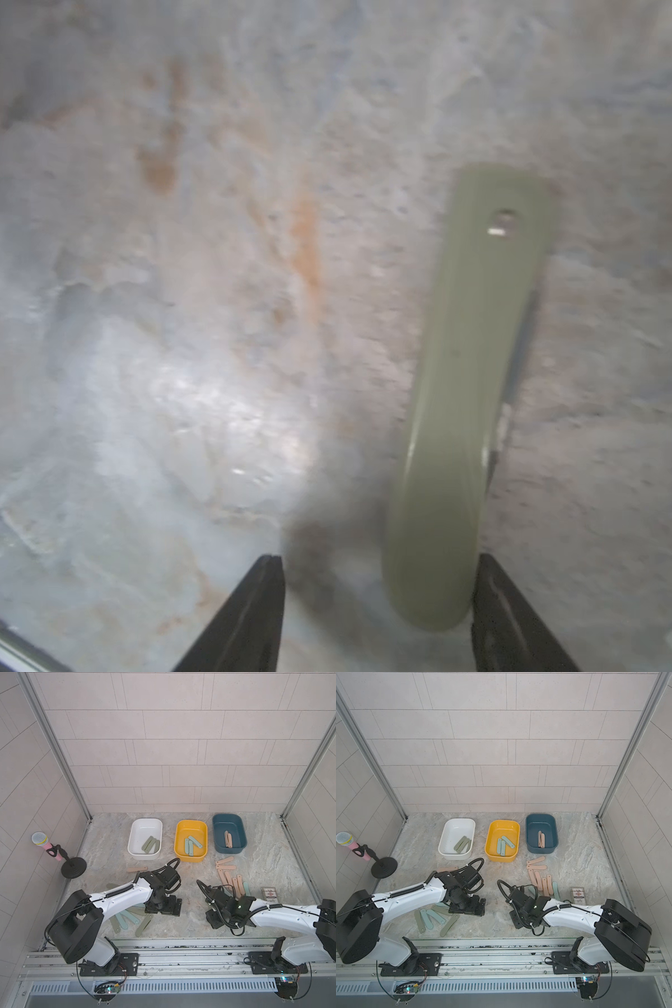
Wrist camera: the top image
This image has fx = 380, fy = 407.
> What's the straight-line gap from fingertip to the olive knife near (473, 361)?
2.1 in
